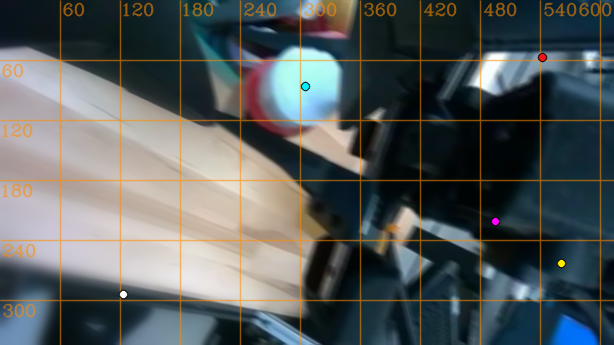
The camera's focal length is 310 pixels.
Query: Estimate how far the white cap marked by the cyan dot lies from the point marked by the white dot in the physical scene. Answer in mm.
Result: Roughly 338 millimetres
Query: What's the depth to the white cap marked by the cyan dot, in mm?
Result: Roughly 107 millimetres
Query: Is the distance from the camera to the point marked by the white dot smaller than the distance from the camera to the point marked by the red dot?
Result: Yep
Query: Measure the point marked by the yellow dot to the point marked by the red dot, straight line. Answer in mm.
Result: Roughly 3735 millimetres
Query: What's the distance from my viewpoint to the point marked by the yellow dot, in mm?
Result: Roughly 84 millimetres
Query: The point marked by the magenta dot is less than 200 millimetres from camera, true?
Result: Yep
